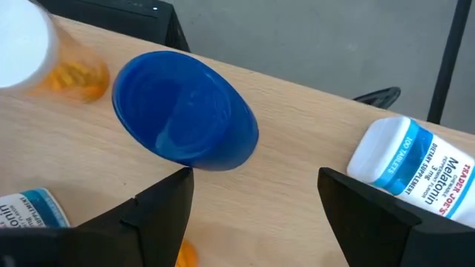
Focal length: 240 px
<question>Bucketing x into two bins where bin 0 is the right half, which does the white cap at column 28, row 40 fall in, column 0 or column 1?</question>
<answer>Column 1</answer>
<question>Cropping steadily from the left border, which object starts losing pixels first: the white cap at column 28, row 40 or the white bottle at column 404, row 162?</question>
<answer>The white cap</answer>
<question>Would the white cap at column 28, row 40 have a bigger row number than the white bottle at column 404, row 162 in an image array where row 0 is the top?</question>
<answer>No</answer>
